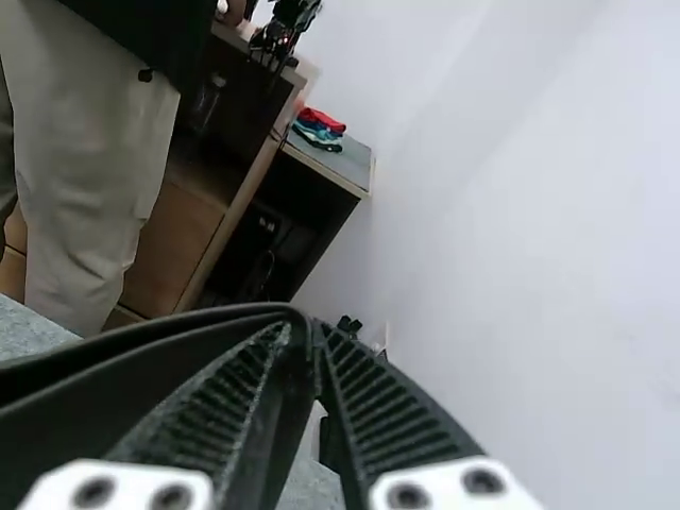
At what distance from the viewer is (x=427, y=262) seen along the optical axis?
1.26 m

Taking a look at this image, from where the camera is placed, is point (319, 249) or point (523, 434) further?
point (319, 249)

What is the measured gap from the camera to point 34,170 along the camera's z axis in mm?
650

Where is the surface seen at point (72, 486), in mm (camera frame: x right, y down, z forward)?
(-38, 34, 70)

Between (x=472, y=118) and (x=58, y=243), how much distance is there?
96.9 centimetres

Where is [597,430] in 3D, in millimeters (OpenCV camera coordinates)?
(333, 230, 611)

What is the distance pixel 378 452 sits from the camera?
0.275ft

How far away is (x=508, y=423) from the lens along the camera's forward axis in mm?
742

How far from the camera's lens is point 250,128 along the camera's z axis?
98.3 cm

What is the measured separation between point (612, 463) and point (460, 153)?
0.84 metres

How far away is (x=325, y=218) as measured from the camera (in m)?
1.39

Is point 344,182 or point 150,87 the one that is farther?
point 344,182

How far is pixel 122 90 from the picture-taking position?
61.5cm

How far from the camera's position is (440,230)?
4.173ft

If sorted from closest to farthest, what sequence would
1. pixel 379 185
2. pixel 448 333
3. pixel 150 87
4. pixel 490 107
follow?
1. pixel 150 87
2. pixel 448 333
3. pixel 490 107
4. pixel 379 185

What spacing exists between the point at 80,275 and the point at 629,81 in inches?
38.90

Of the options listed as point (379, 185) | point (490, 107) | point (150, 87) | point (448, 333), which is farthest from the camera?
point (379, 185)

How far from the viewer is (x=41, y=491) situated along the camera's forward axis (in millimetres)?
68

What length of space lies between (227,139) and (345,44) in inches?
22.22

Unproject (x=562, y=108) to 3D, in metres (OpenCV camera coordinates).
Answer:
(0.473, -0.290, 1.003)

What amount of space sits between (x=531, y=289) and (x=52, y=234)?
77.9 centimetres

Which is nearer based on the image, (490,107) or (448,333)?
(448,333)

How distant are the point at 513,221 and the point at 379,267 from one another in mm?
494
